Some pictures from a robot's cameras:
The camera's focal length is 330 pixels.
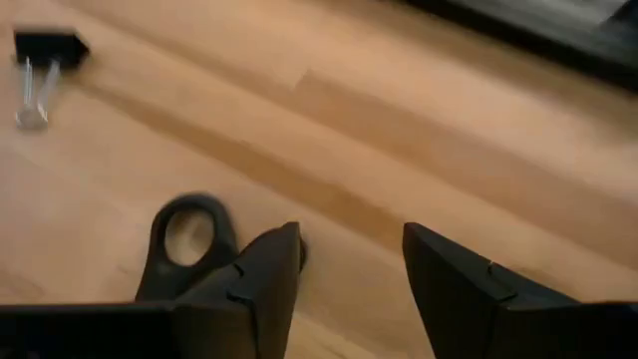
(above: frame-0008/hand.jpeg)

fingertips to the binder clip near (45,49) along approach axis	3.8 inches
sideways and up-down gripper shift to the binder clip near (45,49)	left: 6.6 inches and up: 2.4 inches
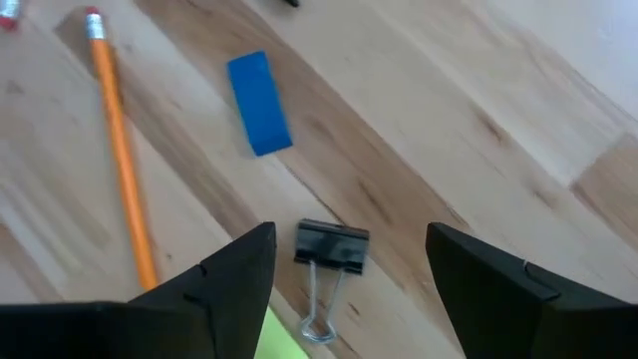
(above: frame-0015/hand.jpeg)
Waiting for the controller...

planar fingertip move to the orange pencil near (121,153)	left: 4.6 inches and up: 0.4 inches
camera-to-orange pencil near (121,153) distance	6.6 inches
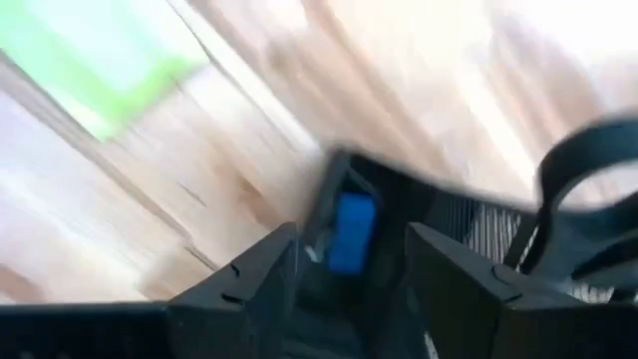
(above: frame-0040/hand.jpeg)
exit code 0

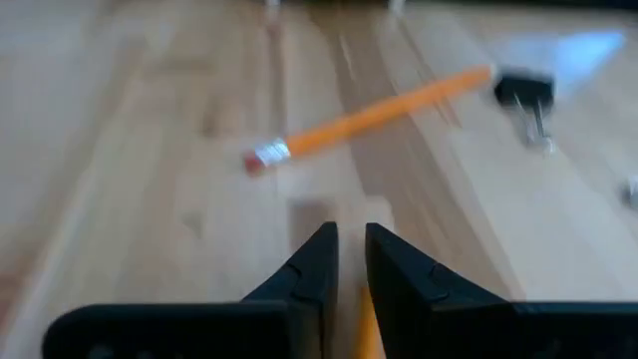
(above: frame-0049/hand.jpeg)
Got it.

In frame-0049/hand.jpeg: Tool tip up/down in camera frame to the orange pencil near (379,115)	up
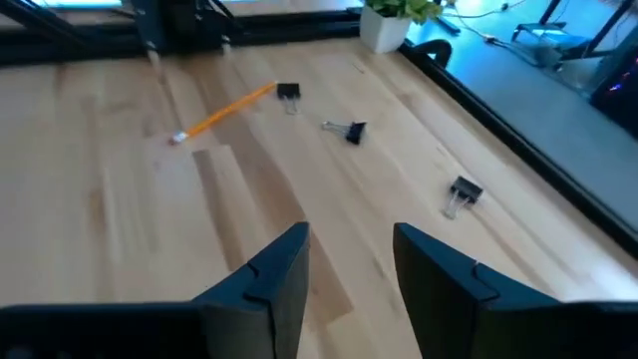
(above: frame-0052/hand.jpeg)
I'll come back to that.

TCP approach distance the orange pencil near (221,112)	12.9 inches
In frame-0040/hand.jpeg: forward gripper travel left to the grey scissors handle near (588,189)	4.8 inches
